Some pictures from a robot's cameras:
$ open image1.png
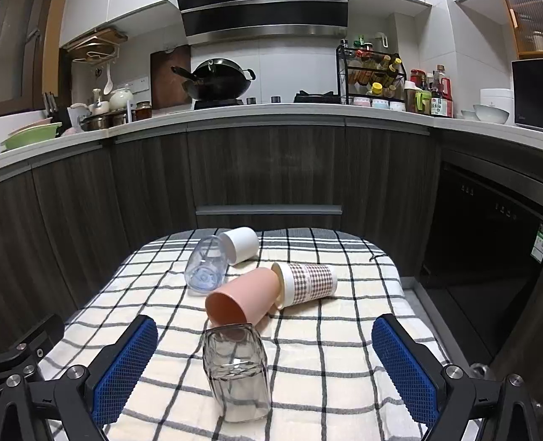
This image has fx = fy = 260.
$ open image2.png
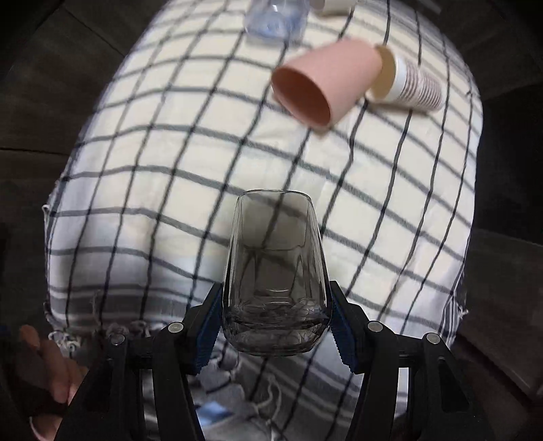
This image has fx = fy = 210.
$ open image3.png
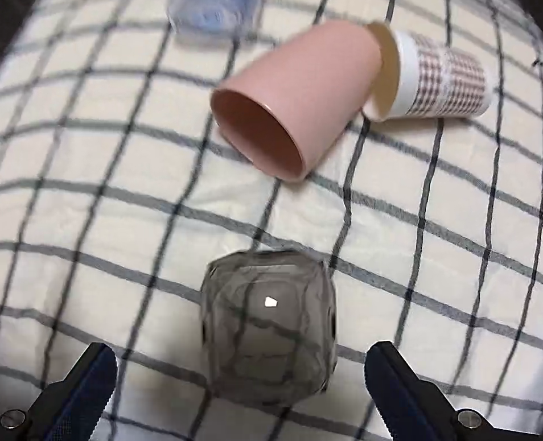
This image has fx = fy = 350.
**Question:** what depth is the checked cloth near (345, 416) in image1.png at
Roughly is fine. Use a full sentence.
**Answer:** The checked cloth near (345, 416) in image1.png appears at a camera distance of 0.21 meters.

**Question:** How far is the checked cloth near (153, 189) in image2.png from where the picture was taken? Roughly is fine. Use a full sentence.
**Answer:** The checked cloth near (153, 189) in image2.png lies at roughly 0.20 meters from the camera.

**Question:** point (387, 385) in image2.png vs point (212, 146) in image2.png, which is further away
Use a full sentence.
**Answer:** Of point (387, 385) in image2.png and point (212, 146) in image2.png, the one with the larger depth is point (212, 146) in image2.png.

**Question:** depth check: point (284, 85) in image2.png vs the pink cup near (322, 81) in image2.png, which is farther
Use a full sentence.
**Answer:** Checking point (284, 85) in image2.png against the pink cup near (322, 81) in image2.png, the farther from the camera turns out to be point (284, 85) in image2.png.

